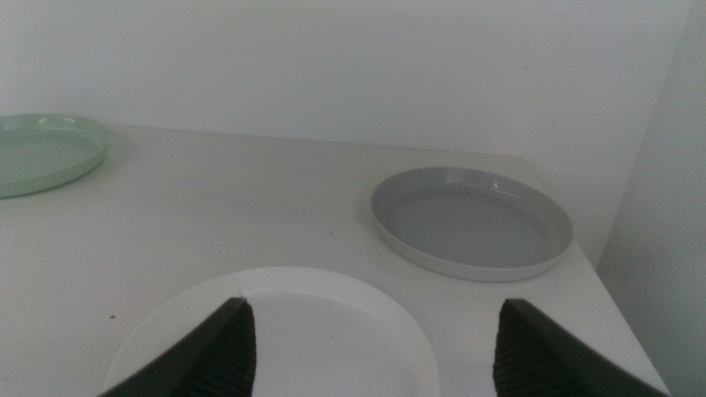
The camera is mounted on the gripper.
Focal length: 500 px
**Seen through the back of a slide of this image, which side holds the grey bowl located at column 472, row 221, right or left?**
Left

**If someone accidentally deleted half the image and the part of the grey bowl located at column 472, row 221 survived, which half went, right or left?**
Left

